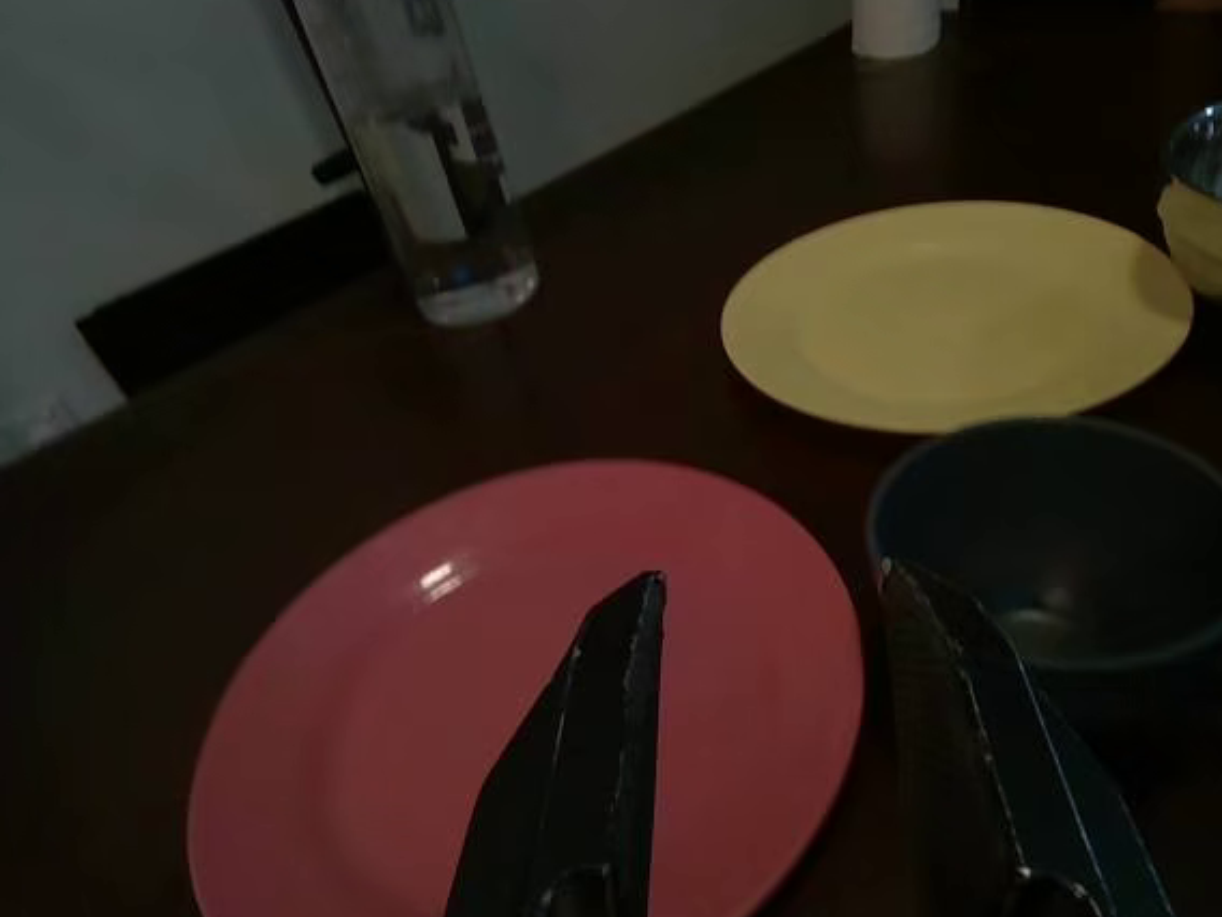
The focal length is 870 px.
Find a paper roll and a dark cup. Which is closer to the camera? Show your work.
Paper roll: at (896, 5), depth ≈ 73.0 cm
Dark cup: at (1106, 547), depth ≈ 25.0 cm
Comparison: 25.0 < 73.0
Closer to the camera: dark cup
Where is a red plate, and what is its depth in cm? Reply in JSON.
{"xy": [360, 730], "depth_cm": 27.1}
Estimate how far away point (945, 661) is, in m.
0.083
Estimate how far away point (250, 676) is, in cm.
27.6
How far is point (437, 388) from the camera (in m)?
0.440
